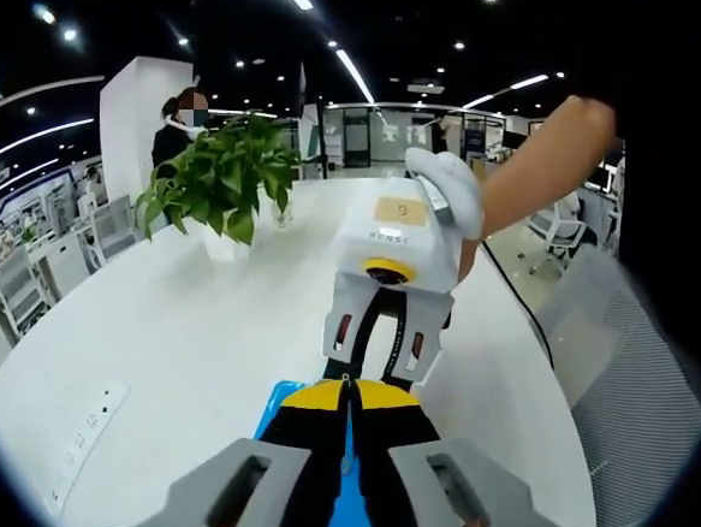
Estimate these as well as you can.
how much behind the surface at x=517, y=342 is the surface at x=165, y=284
about 17.5 cm
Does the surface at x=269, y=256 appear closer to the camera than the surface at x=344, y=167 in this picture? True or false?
true
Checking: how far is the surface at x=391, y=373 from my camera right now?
about 15.7 cm
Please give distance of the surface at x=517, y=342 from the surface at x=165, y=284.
about 70.2 cm
